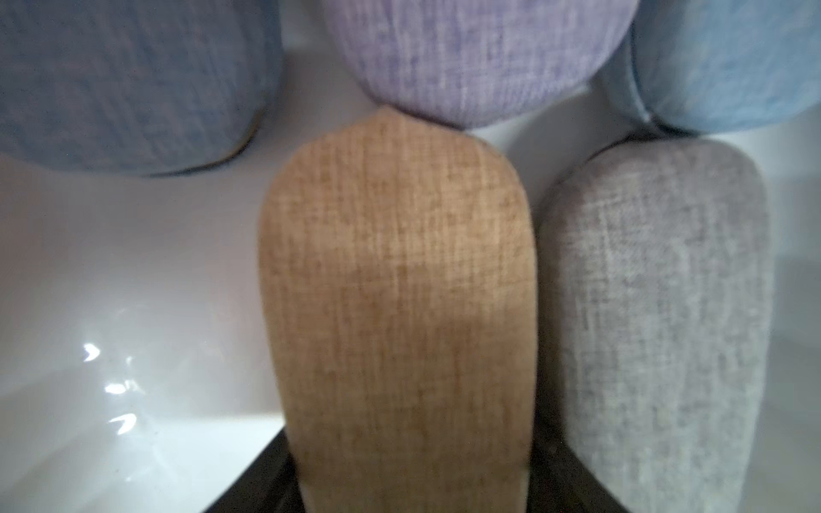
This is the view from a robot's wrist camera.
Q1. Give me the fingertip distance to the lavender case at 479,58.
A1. Approximately 9.5 centimeters

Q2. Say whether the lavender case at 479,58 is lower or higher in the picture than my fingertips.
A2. Higher

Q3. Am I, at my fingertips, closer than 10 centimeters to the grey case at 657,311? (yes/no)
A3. Yes

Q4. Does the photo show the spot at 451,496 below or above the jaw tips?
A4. Below

